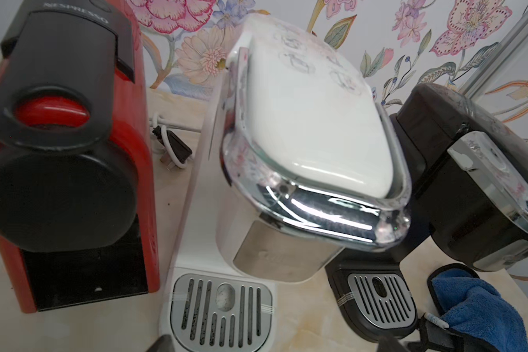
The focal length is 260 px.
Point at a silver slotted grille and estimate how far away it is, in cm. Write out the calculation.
Position in the image: (220, 315)
Opposite edges: (170, 311), (271, 322)
Size in the image = √((271 − 170)² + (322 − 311)²) = 102 px
True size ≈ 10.0 cm
Depth = focal length × true size / size in the image = 260 × 10.0 / 102 = 25.5 cm
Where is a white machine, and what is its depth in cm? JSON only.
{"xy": [300, 187], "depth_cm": 9.8}
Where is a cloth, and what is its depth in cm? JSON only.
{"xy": [484, 339], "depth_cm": 32.4}
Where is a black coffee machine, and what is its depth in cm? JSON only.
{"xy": [495, 206], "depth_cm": 21.0}
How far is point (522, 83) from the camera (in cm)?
62.2
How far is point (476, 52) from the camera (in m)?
0.646
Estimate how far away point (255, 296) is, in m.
0.285
